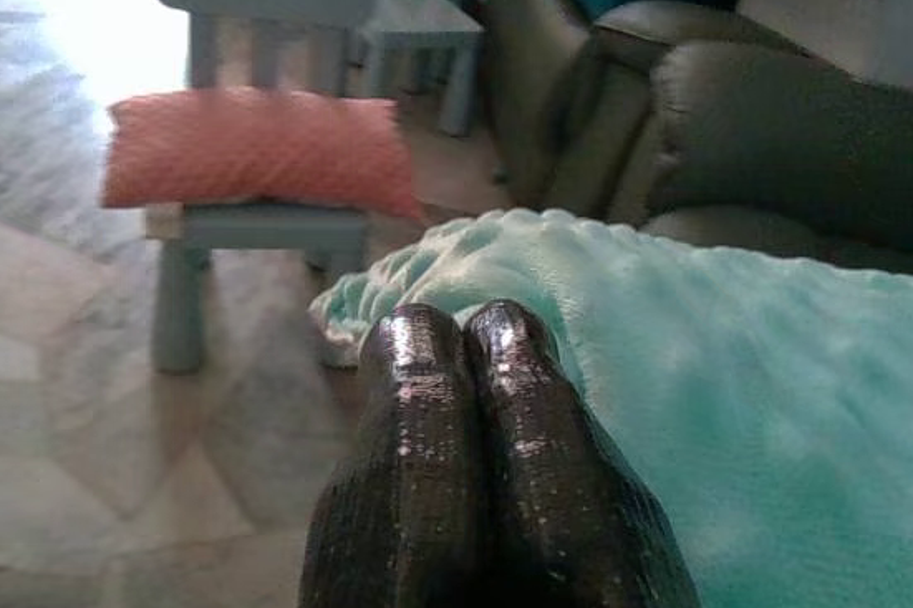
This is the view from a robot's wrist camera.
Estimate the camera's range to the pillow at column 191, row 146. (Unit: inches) 37.3 in
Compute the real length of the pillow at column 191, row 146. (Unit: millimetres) 428 mm
